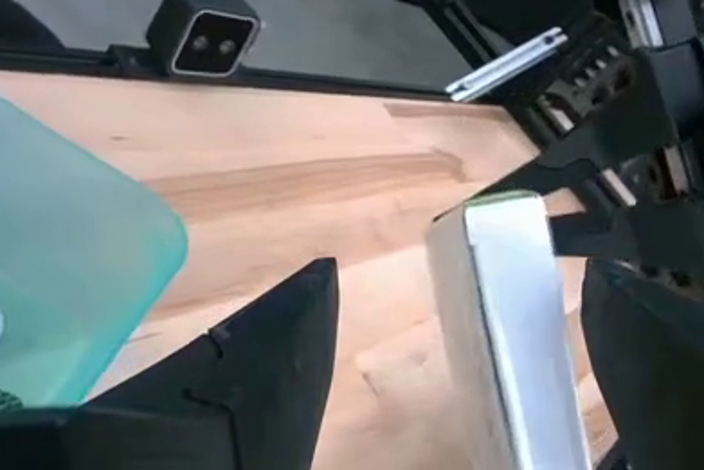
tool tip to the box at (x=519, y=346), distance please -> 0.6 in.
